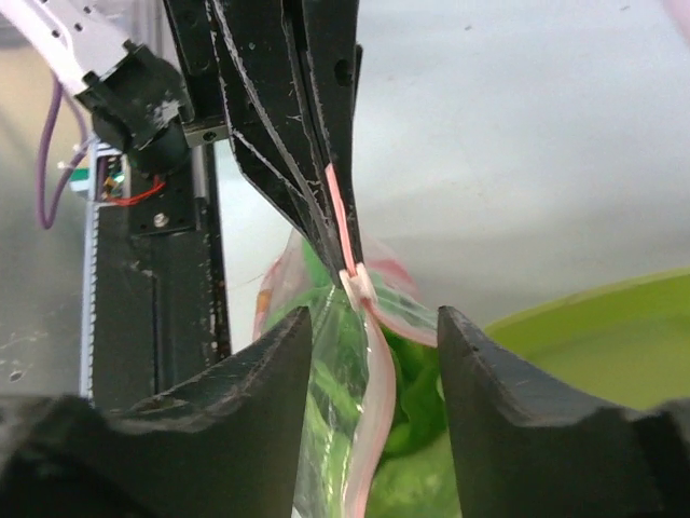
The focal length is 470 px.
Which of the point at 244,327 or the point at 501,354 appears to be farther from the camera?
the point at 244,327

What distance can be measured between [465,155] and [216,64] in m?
0.446

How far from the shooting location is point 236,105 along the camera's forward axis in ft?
0.629

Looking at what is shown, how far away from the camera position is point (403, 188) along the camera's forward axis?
556 millimetres

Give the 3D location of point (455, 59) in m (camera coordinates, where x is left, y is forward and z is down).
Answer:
(-0.156, 0.644, -0.281)

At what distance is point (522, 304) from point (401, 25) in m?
0.443

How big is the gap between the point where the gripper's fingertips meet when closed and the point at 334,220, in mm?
47

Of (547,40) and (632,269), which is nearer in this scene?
(632,269)

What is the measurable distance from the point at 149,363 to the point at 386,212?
297mm

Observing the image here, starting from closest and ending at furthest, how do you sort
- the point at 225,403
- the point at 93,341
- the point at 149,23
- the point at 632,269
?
the point at 225,403, the point at 93,341, the point at 632,269, the point at 149,23

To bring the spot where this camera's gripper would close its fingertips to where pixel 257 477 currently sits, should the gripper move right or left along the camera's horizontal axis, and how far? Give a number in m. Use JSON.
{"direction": "left", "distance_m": 0.022}

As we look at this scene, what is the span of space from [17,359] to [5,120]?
308mm

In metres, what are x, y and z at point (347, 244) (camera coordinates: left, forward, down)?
(-0.001, 0.183, -0.006)

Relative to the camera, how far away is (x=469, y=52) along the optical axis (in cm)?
65.1

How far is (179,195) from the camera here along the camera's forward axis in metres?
0.538

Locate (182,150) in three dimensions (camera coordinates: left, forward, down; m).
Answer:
(0.184, 0.542, -0.124)

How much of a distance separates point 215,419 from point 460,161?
1.821 feet

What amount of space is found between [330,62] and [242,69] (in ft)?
0.101

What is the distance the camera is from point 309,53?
162mm

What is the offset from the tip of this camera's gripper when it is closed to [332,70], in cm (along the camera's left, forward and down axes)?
(1.4, 1.8, -8.5)

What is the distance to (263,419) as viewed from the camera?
68mm

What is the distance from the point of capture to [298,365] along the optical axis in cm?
9.6

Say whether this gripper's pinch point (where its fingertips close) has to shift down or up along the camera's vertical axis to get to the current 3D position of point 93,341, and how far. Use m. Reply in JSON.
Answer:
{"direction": "down", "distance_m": 0.064}

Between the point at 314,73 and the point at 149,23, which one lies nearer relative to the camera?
the point at 314,73

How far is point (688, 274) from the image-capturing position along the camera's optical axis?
0.426 m

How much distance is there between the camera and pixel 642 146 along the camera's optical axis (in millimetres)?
587

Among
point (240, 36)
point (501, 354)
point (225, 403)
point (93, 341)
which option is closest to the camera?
point (225, 403)
